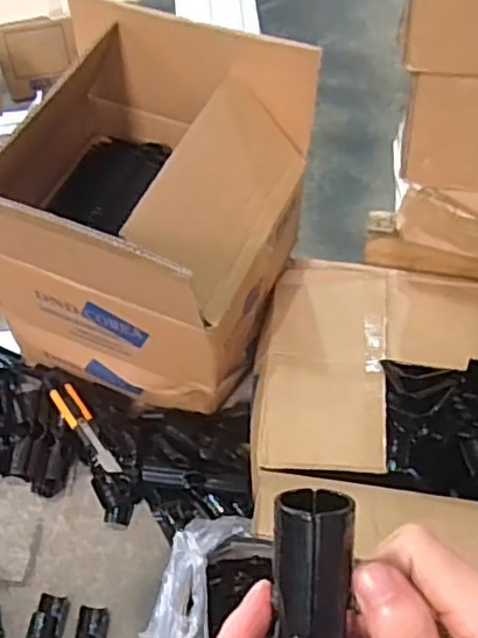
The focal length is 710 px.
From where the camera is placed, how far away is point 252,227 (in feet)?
2.660

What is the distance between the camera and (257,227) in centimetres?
81.6

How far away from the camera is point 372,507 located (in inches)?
27.89

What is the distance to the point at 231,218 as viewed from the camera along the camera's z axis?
79.7 cm

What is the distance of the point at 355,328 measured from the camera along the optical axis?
0.880 m

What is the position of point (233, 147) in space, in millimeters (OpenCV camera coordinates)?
(-8, -186, 825)

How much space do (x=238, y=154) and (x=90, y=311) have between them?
0.789ft

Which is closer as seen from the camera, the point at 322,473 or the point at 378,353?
the point at 322,473

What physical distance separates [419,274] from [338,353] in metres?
0.180

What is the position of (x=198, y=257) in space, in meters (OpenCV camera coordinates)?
(-0.043, -0.061, 0.751)

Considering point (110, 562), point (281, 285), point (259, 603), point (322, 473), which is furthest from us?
point (281, 285)

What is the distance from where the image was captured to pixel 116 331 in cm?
81.9

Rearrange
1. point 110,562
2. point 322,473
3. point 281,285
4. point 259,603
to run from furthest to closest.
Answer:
point 281,285
point 110,562
point 322,473
point 259,603

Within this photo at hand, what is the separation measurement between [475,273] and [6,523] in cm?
67.8

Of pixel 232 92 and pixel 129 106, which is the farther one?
pixel 129 106

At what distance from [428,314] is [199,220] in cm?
32.2

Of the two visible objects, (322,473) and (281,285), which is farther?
(281,285)

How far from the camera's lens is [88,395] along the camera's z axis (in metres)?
0.938

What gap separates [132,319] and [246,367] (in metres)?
0.200

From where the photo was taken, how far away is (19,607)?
78.8 cm

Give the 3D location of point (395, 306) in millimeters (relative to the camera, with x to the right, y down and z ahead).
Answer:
(193, -12, 909)

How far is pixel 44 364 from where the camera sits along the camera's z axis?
0.954m

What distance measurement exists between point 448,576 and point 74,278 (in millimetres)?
587
